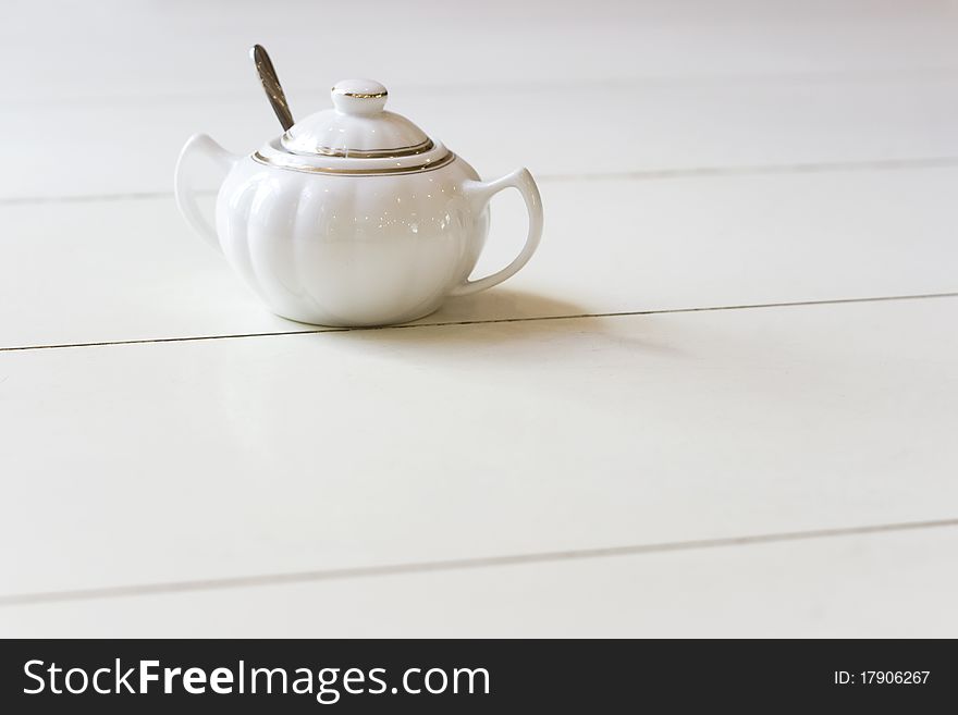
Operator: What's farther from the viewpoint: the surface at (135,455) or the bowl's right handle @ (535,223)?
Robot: the bowl's right handle @ (535,223)
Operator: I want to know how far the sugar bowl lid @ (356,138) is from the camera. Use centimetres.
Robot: approx. 84.8 centimetres
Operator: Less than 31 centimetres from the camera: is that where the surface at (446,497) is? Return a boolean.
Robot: false
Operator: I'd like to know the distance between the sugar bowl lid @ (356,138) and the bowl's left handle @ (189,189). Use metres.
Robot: approx. 0.105 metres
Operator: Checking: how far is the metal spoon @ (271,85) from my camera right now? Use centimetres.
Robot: approx. 90.4 centimetres
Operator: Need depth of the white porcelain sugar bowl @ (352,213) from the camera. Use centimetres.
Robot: approx. 83.9 centimetres
